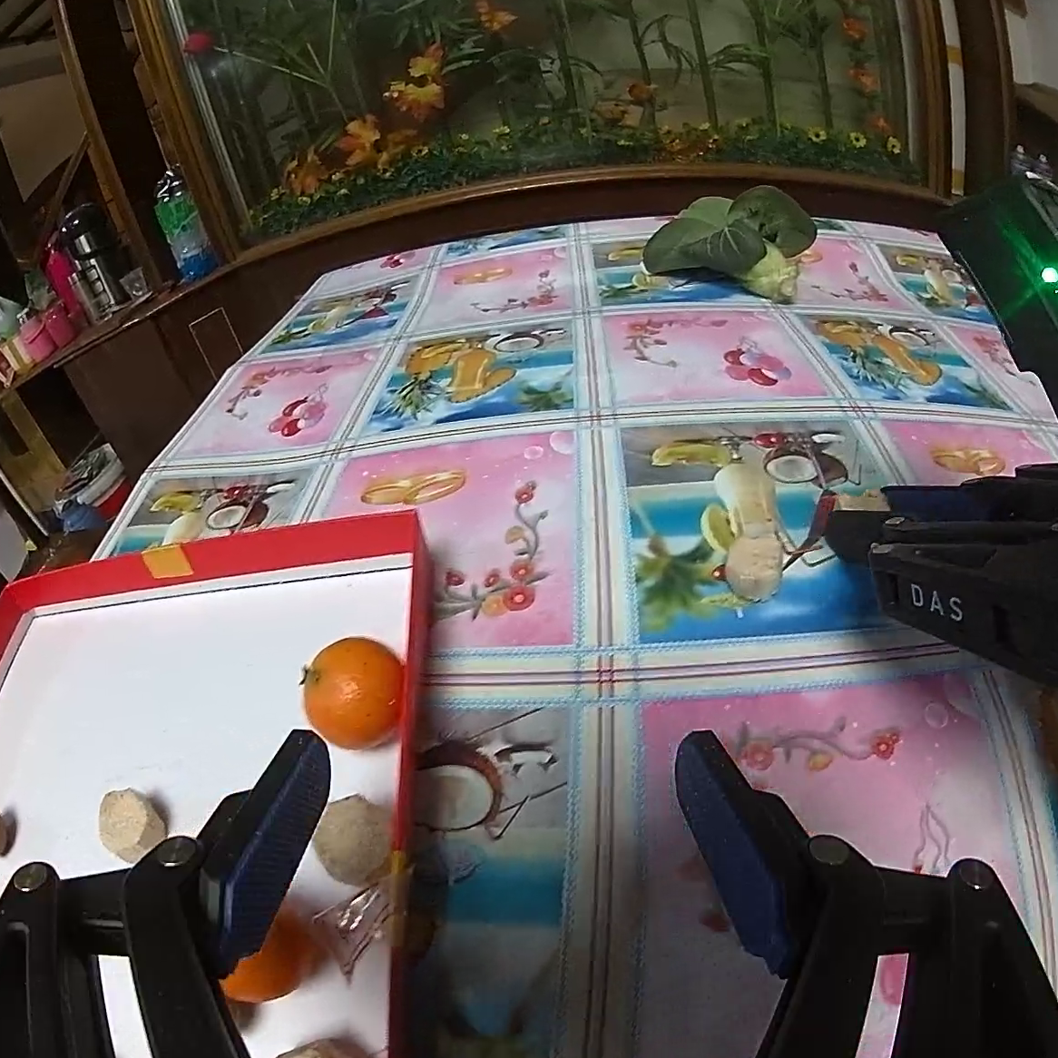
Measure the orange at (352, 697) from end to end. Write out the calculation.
Actual size ≈ 3.3 cm
Endpoints: (352, 637), (352, 748)
Size in the image = 748 - 637 = 111 px
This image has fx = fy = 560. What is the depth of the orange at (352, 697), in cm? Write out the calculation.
Depth = focal length × actual size / size in the image = 560 × 3.3 / 111 = 16.6 cm
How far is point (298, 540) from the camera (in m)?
0.214
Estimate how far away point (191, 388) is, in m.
1.236
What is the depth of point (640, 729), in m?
0.166
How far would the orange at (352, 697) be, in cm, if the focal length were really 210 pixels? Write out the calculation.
Depth = focal length × actual size / size in the image = 210 × 3.3 / 111 = 6.2 cm
